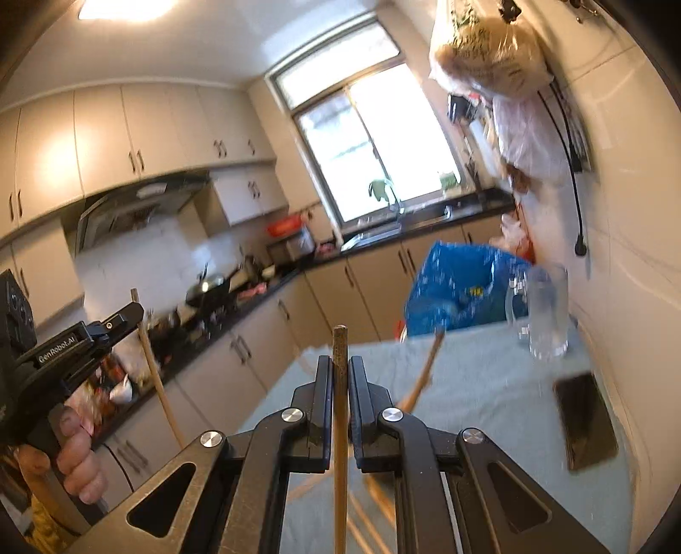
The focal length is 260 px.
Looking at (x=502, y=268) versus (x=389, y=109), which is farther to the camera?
(x=389, y=109)

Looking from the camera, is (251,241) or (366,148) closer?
(366,148)

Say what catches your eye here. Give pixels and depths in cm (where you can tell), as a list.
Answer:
- glass pitcher [544, 310]
- grey-green cloth [481, 383]: 37.2 cm
- dark phone [585, 421]
- blue bag [460, 290]: 75.8 cm

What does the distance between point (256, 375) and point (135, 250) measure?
1.074 meters

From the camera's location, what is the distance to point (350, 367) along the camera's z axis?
0.369 feet

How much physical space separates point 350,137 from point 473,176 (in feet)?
3.400

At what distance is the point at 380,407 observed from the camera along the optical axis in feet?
0.281

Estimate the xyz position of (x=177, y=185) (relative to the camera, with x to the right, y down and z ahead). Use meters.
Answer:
(-0.851, -0.584, 1.129)

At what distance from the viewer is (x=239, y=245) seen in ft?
6.636

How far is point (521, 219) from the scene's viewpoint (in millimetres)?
980

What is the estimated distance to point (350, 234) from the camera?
81.13 inches

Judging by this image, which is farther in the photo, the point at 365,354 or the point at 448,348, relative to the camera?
the point at 365,354

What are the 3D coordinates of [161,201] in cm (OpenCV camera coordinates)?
(-95.1, -50.4, 112.8)

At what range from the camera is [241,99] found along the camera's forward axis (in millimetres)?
1733

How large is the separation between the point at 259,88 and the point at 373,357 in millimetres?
2480

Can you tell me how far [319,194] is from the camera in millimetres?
2062

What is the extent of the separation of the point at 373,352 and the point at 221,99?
86.92 inches

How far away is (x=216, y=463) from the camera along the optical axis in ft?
0.176
